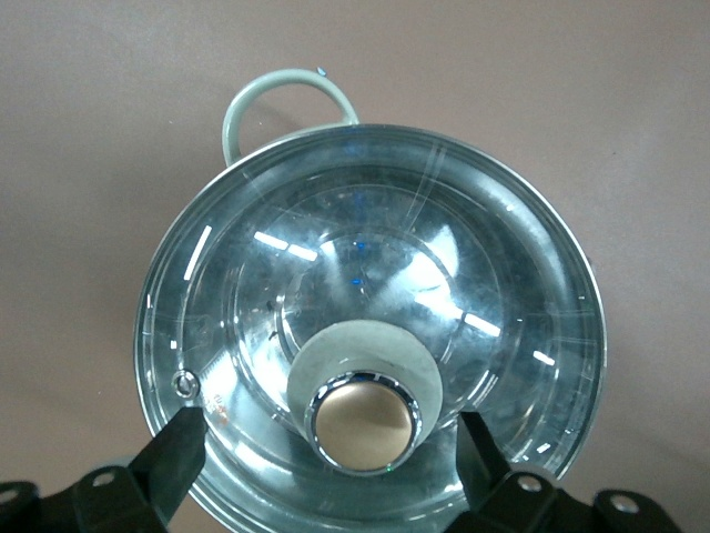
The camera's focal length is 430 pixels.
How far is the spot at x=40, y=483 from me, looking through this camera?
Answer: 38.5 centimeters
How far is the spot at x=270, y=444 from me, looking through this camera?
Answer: 25.1 centimeters
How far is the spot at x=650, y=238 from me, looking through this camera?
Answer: 33.7 centimeters
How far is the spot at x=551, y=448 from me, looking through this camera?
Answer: 22.0 centimeters
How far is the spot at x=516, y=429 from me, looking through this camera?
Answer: 23.6 centimeters
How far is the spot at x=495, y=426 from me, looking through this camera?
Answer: 24.5 centimeters
